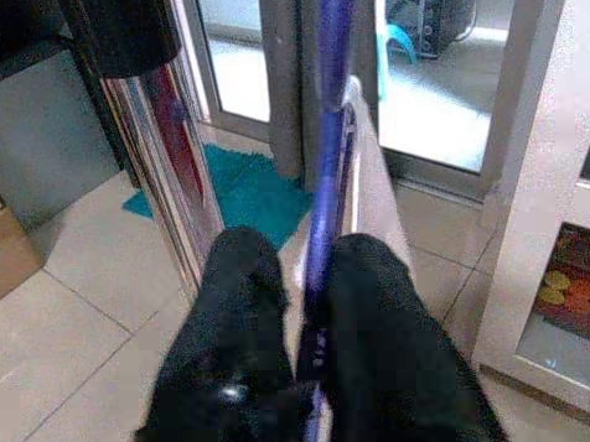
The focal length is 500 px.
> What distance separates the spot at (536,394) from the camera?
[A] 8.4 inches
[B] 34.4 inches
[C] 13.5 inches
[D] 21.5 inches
B
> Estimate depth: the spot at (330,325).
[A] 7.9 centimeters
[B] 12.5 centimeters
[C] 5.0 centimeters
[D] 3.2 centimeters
A
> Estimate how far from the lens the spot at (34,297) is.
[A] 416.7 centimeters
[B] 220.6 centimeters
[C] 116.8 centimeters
C
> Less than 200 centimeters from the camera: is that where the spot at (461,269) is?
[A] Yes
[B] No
A
